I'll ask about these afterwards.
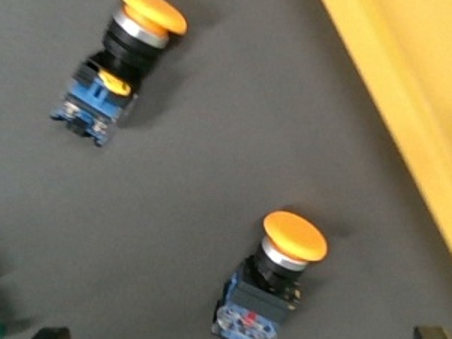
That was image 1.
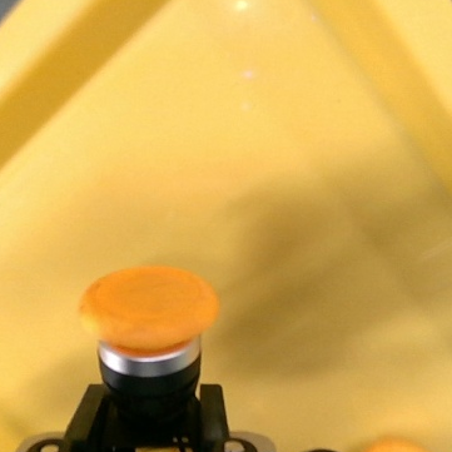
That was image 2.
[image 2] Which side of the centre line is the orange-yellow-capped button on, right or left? Left.
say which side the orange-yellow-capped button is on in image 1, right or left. Right.
